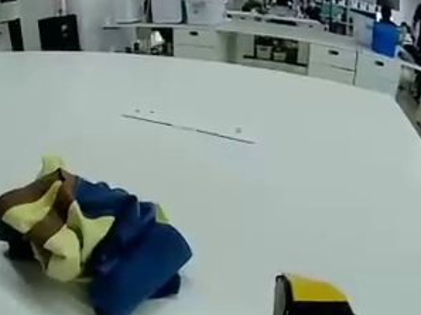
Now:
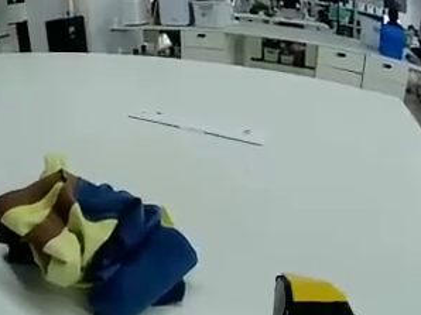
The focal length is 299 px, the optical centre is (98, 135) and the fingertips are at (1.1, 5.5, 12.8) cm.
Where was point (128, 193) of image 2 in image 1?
[124, 191]
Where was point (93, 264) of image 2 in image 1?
[92, 260]
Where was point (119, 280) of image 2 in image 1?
[117, 274]
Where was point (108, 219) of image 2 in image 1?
[105, 216]
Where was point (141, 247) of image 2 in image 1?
[138, 243]
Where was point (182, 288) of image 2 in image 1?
[178, 282]
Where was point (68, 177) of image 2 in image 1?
[66, 176]
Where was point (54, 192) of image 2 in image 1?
[53, 191]
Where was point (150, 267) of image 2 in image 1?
[146, 262]
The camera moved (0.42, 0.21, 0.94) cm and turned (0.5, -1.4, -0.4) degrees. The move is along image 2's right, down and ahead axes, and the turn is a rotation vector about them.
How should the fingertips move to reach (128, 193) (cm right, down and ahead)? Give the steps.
Same point in image 1: (124, 191)
Lens distortion: small
Without the rotation = (124, 191) rotated by (-0.5, 1.4, 0.4) degrees = (131, 194)
Shift in x = 131 - 128 = 3 px, too small to triangulate
Depth ~ 28.5 cm
Right of the camera ~ 3.0 cm
Down from the camera ~ 5.7 cm
Offset = (right, down, depth) - fingertips = (3.0, 5.7, 28.5) - (1.1, 5.5, 12.8) = (1.9, 0.2, 15.7) cm
Between the fingers? no
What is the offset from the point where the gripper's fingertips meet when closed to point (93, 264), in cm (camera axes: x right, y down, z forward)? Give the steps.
Same point in image 1: (92, 260)
Lens distortion: too large to triangulate
Depth ~ 24.6 cm
Right of the camera ~ -0.4 cm
Down from the camera ~ 11.4 cm
Offset = (right, down, depth) - fingertips = (-0.4, 11.4, 24.6) - (1.1, 5.5, 12.8) = (-1.5, 5.9, 11.8) cm
Between the fingers? no
